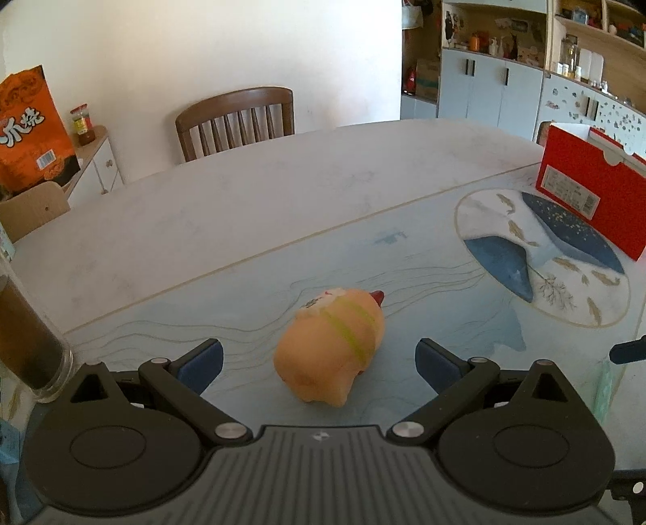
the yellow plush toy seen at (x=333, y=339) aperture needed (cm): 4.7
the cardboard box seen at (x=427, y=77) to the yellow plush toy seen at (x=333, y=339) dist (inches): 117.9
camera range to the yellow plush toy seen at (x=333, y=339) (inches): 5.8
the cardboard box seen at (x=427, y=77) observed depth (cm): 229.5
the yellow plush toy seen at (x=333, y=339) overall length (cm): 7.2
